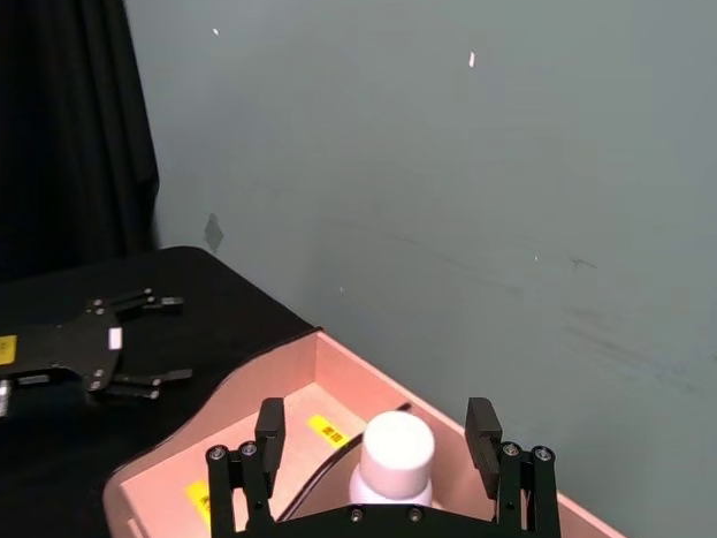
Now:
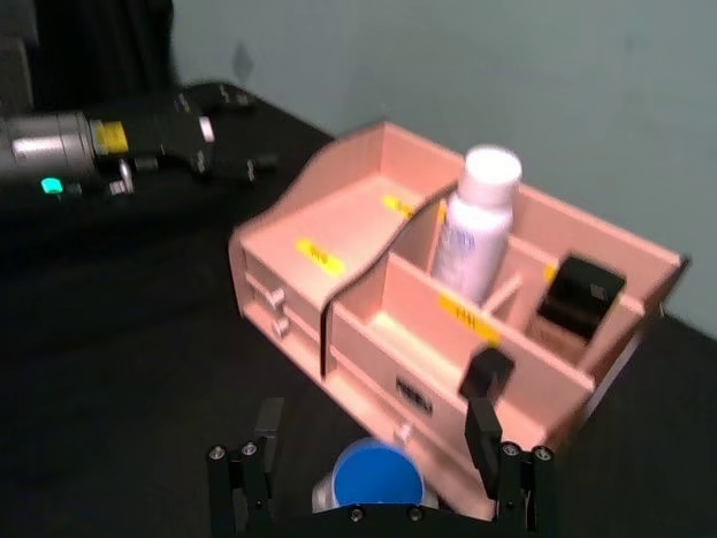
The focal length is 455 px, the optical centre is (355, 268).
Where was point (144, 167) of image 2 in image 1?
[31, 381]
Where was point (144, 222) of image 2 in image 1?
[51, 421]
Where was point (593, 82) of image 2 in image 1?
[546, 293]
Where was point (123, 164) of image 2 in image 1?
[3, 384]
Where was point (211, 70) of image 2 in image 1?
[186, 236]
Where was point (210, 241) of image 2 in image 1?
[119, 449]
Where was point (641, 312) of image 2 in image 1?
out of view
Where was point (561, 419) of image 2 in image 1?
out of view
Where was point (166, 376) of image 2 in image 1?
out of view
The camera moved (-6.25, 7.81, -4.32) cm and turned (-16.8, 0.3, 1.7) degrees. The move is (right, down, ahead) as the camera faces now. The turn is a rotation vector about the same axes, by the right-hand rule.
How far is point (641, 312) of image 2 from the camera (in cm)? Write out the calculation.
In image 1: out of view, so can't triangulate
Depth ~ 27.5 cm
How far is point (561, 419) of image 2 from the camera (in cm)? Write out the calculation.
In image 1: out of view, so can't triangulate
Depth ~ 28.3 cm
